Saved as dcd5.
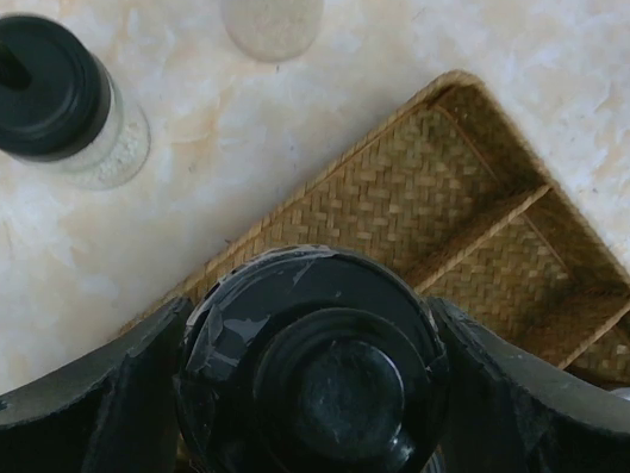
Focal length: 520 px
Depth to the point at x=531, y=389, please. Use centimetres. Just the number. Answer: 8.2
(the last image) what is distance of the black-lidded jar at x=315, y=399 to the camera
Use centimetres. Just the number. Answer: 9.8
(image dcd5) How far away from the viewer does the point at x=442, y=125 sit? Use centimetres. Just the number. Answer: 35.2
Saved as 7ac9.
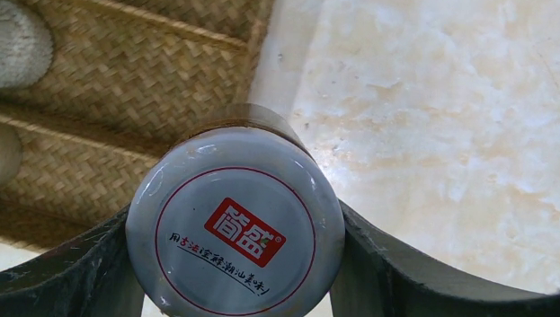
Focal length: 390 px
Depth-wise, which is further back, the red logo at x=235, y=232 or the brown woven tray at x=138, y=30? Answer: brown woven tray
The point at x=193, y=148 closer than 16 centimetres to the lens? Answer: Yes.
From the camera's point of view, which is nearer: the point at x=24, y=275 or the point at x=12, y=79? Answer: point at x=24, y=275
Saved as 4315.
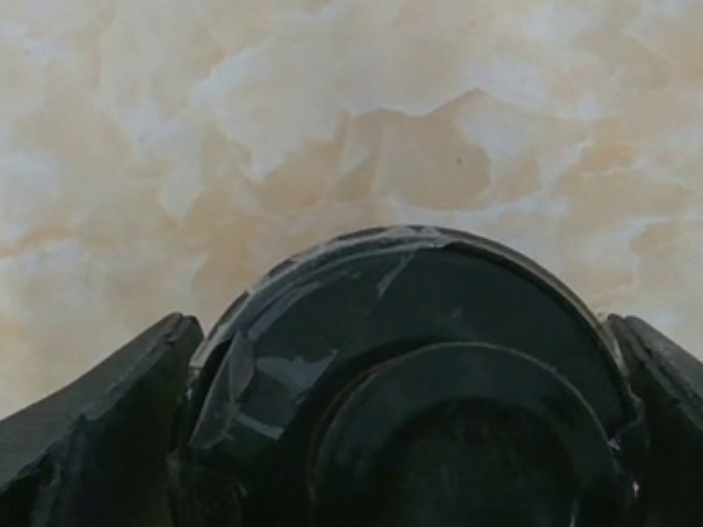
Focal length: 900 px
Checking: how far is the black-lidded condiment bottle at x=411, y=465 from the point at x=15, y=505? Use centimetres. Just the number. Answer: 4.1
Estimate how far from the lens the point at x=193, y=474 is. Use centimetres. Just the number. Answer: 10.8
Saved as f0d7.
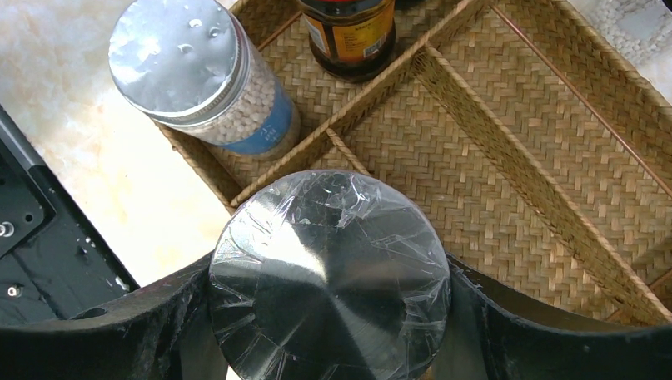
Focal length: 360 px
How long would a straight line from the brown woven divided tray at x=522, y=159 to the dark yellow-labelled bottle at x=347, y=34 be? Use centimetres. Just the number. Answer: 14.0
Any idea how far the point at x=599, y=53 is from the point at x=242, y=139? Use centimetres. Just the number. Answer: 23.3
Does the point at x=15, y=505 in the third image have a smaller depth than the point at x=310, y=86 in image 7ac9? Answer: Yes.
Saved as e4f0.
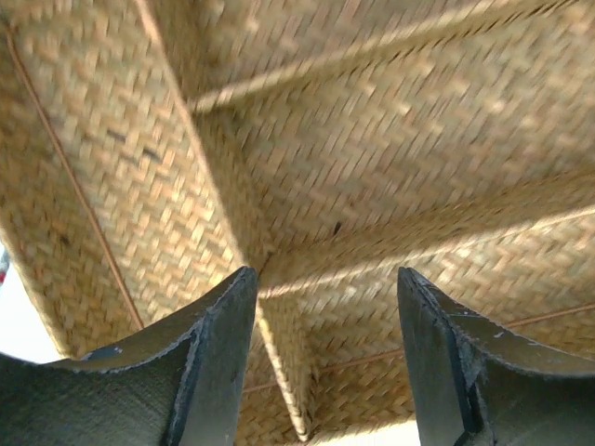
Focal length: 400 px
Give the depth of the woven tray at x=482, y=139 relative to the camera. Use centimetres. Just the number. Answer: 20.9
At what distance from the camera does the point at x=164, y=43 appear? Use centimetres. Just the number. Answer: 16.1
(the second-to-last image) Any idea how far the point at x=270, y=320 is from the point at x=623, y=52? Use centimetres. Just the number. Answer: 29.8
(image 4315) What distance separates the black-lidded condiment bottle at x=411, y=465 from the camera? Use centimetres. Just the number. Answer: 9.9
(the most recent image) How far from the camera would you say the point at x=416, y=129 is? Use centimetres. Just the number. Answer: 21.2
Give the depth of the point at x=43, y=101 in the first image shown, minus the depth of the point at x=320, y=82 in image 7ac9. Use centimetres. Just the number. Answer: -8.0
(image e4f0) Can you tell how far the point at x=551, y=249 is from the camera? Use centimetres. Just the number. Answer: 21.8
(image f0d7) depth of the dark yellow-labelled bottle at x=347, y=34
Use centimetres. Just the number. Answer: 20.9
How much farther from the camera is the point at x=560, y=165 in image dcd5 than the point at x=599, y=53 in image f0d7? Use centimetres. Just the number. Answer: 13.3
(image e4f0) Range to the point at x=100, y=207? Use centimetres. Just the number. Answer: 24.6
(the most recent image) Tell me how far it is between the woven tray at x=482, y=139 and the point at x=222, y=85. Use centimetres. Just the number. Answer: 14.3
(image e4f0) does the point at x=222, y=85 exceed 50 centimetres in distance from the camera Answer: No.
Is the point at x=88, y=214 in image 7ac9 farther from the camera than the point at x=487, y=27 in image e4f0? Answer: Yes.
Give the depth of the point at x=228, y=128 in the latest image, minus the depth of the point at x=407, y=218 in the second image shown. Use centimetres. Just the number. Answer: -11.4
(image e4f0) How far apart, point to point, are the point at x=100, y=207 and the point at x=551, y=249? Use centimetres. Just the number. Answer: 26.4
